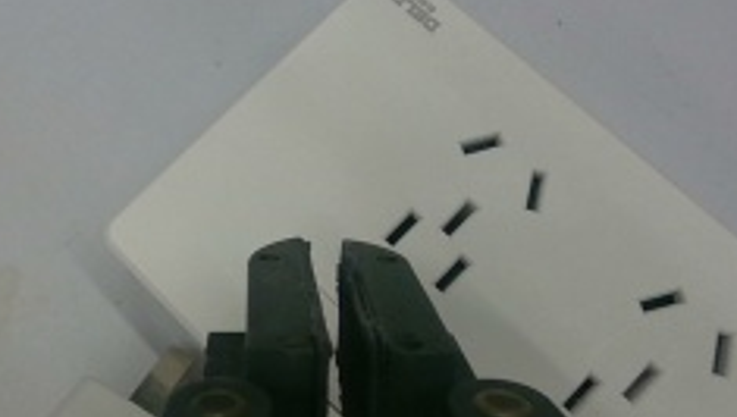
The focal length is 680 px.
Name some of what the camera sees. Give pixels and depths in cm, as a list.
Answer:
- white power strip (603,290): 13.3 cm

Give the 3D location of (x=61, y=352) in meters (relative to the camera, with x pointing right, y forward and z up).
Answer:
(-0.067, 0.140, -0.032)

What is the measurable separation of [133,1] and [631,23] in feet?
0.395

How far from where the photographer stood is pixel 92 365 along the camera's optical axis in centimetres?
14.0

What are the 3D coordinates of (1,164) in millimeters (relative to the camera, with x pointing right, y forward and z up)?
(-85, 148, 11)

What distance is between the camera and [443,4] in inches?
5.76

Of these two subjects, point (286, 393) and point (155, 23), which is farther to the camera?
point (155, 23)

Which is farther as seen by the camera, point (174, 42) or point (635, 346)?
point (174, 42)

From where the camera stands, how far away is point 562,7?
0.580ft

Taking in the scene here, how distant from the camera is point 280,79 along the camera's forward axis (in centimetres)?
13.8

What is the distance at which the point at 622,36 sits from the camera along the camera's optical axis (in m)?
0.177

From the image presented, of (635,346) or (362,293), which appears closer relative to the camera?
(362,293)

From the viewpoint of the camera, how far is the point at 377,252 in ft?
0.309

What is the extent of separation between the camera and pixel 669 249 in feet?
0.449

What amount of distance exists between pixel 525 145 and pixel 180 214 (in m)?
0.068

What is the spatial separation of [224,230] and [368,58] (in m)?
0.046

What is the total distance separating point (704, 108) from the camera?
0.570ft

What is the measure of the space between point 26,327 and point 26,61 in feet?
0.210
